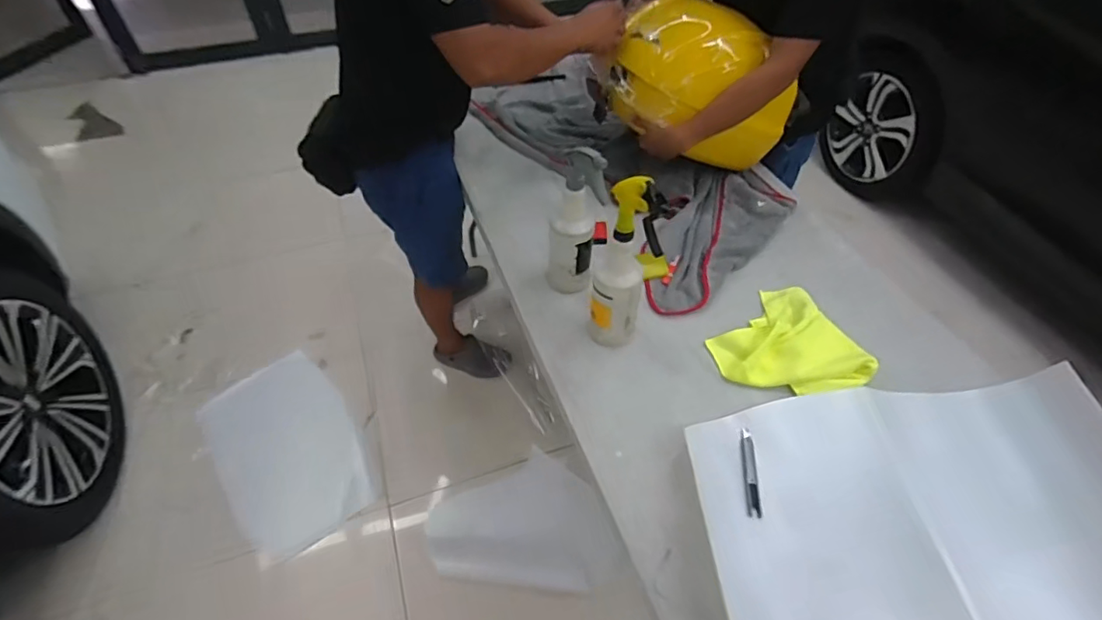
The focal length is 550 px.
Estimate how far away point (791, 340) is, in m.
0.974
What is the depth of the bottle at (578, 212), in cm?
98.6
